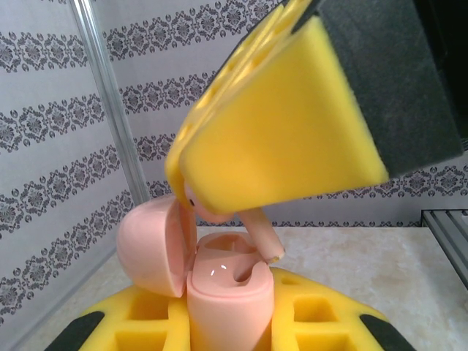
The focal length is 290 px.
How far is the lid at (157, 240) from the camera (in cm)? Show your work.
Real size ~ 2.5 cm
Opposite edges: (145, 288), (169, 194)
Size in the image = sqrt((169 - 145)**2 + (288 - 194)**2) = 97 px
Depth = focal length * real size / size in the image = 290 * 2.5 / 97 = 7.5 cm
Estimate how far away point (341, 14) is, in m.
0.052
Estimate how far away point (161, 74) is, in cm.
69.7
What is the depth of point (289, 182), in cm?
5.8
